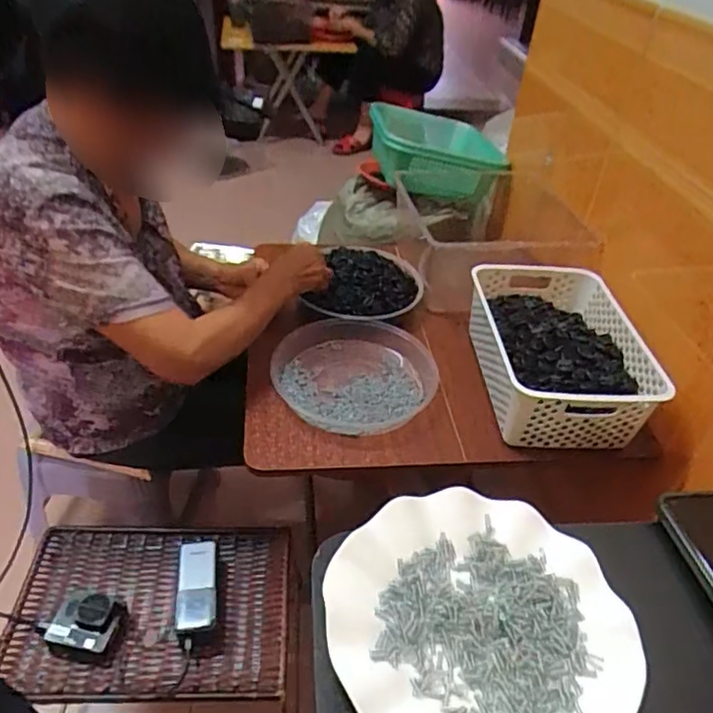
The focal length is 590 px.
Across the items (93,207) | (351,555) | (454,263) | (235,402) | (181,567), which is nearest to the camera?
(351,555)

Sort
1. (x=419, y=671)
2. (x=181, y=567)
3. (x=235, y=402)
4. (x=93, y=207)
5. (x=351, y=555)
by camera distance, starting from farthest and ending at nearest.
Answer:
(x=235, y=402) → (x=181, y=567) → (x=93, y=207) → (x=351, y=555) → (x=419, y=671)

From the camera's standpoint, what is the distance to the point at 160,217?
3.130ft

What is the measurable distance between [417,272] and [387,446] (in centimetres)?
39.2

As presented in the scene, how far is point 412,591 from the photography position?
37.8cm

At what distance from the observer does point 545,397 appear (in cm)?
71.3

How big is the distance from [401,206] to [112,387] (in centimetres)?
82.7

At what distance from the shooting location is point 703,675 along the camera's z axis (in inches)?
16.06

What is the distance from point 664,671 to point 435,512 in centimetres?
20.3

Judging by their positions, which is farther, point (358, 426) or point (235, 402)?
point (235, 402)

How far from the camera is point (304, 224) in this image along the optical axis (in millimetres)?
1981

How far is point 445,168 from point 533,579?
46.16 inches

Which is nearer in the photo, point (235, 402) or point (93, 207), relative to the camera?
point (93, 207)

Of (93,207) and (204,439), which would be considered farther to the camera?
(204,439)

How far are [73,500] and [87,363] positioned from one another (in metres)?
0.325

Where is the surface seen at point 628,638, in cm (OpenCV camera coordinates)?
(16.4, 17.0, 34.8)

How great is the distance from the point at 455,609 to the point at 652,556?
6.84 inches

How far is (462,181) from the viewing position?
4.640ft

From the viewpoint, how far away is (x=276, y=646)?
767 millimetres

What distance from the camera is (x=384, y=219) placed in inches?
57.22

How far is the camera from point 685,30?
823 millimetres

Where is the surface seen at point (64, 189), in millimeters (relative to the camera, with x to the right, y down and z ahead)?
(-350, -201, 709)

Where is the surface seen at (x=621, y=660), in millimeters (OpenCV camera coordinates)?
(157, 180, 342)
